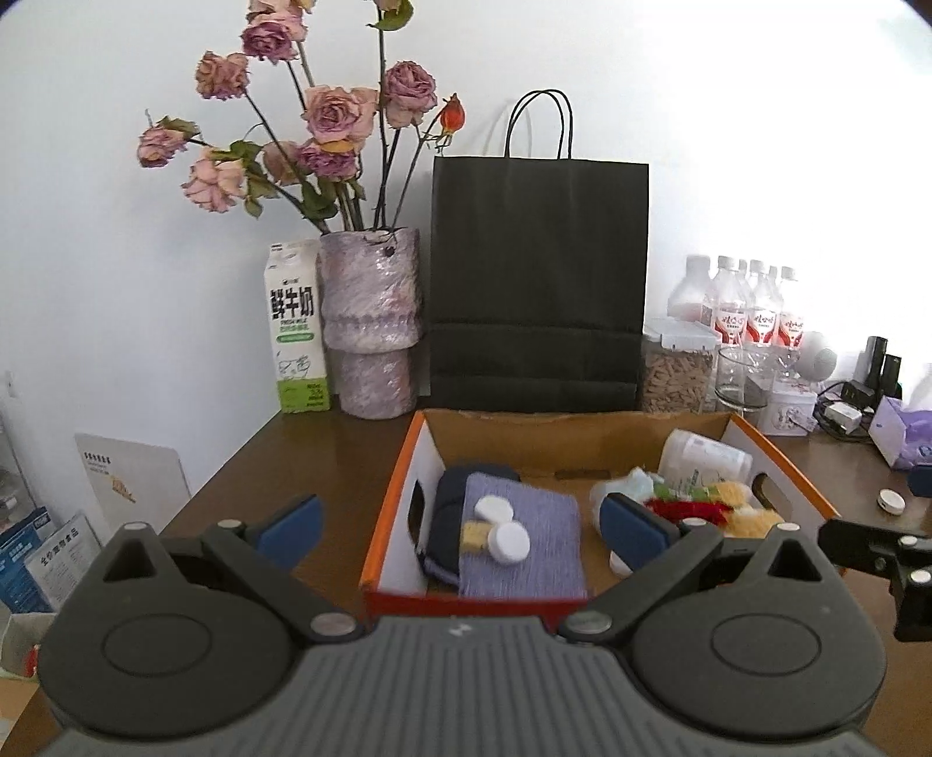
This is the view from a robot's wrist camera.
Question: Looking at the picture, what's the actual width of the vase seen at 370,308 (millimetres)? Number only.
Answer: 120

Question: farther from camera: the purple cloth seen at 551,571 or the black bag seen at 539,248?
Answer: black bag

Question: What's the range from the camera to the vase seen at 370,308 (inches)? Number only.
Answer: 19.5

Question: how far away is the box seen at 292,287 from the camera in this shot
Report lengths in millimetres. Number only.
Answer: 525

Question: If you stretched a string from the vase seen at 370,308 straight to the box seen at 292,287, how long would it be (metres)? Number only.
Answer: 0.123

